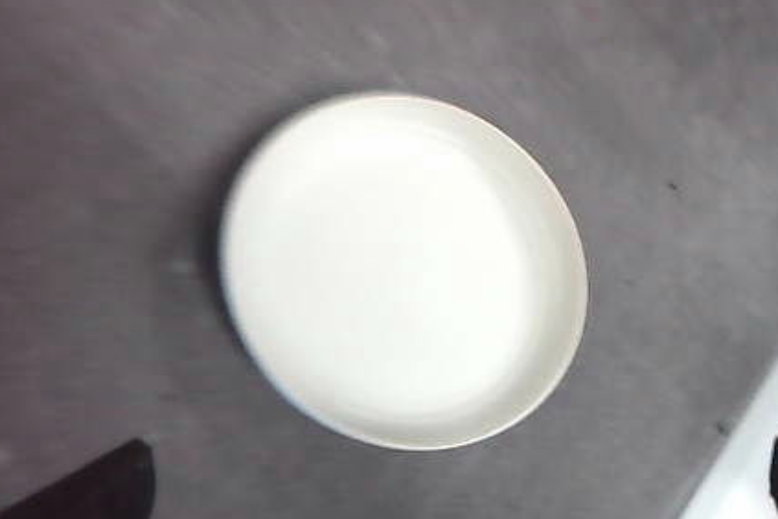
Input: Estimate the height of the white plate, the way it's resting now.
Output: about 2.3 cm
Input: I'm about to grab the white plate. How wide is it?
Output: about 21.1 cm
